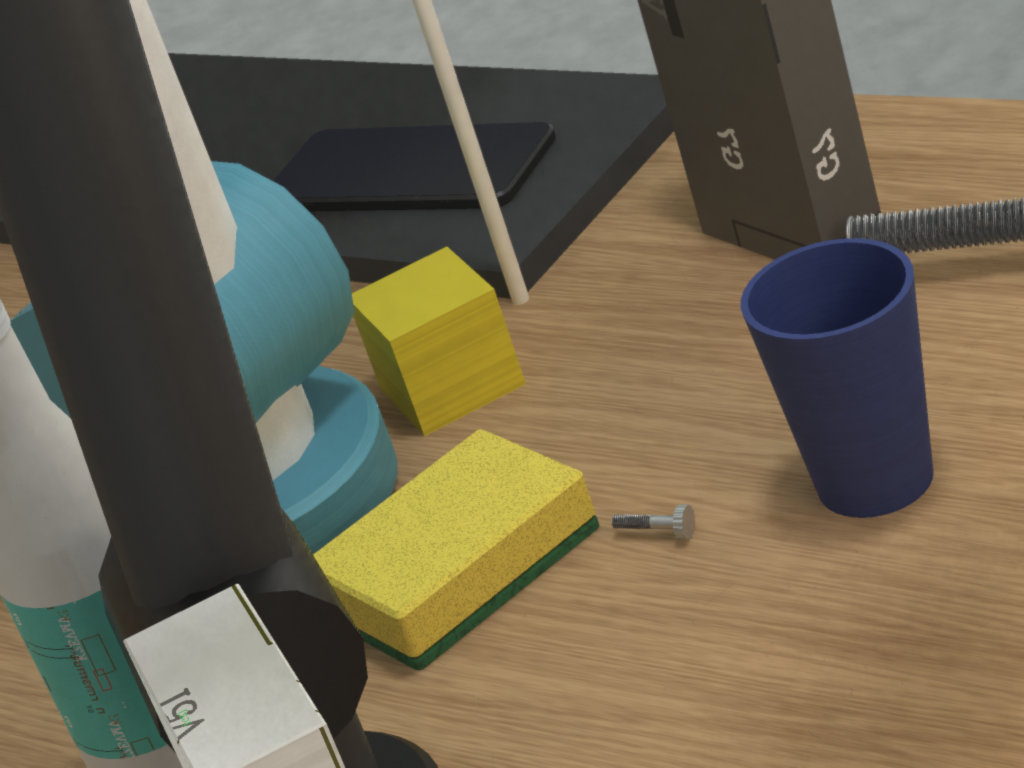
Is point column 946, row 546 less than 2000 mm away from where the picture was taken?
Yes.
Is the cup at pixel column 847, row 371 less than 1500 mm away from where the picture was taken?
Yes.
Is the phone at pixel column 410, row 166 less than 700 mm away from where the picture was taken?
No.
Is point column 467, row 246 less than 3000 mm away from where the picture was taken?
Yes.
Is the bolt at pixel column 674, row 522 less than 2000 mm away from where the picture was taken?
Yes.
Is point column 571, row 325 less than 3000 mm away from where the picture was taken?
Yes.
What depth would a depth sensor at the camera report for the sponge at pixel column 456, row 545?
1034 mm.
